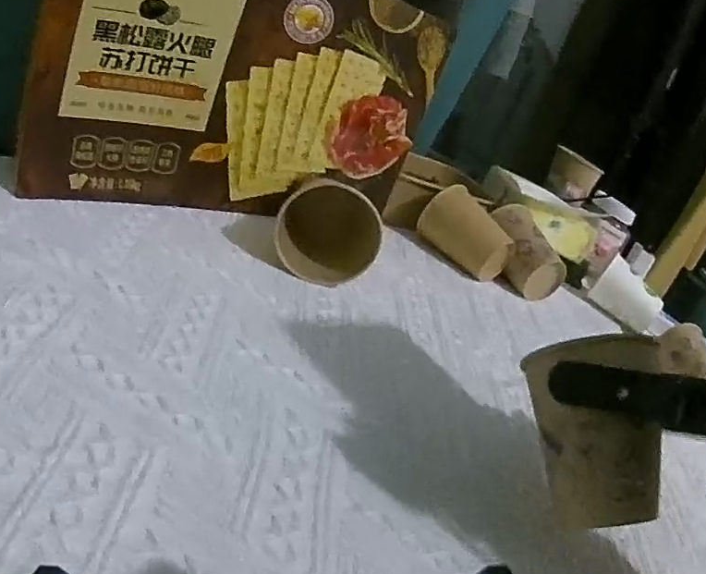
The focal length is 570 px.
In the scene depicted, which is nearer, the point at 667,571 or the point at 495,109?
the point at 667,571

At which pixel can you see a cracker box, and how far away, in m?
[238, 65], 0.400 m

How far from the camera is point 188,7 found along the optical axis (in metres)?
0.356

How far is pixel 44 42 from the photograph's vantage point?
0.317 m

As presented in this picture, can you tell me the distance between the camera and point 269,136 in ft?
1.467

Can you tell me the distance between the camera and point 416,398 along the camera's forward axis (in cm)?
33.0

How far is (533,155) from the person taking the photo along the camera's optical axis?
137.4 centimetres

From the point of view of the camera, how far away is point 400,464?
27.1 centimetres

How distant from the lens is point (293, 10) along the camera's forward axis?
395 mm

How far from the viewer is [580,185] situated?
753 mm

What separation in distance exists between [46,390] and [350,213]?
255mm

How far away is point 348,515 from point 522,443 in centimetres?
15.7

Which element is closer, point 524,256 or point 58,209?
point 58,209

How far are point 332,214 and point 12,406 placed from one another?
27.4 centimetres

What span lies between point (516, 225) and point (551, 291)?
0.254ft

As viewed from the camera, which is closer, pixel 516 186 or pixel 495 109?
pixel 516 186

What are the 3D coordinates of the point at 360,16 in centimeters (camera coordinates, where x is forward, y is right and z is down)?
(42.6, 1.3, -22.2)

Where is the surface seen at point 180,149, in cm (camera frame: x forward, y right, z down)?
(41.4, -12.6, -10.9)
